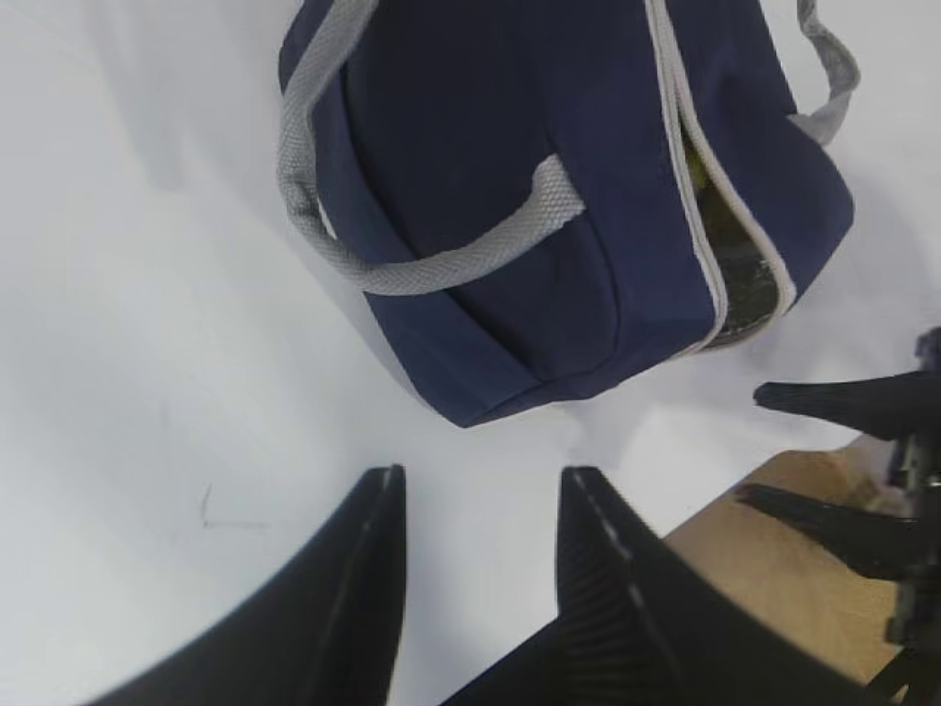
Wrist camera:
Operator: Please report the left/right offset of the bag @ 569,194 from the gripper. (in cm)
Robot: Right 2.7 cm
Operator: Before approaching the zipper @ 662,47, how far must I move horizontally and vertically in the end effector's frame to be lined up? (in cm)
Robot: Right 5.9 cm; up 7.6 cm
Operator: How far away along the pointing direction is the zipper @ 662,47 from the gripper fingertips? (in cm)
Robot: 15.7 cm
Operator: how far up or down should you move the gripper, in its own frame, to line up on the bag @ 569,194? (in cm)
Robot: Up 3.5 cm
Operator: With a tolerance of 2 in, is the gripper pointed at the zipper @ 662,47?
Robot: No
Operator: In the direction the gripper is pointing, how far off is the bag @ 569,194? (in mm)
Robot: 123 mm
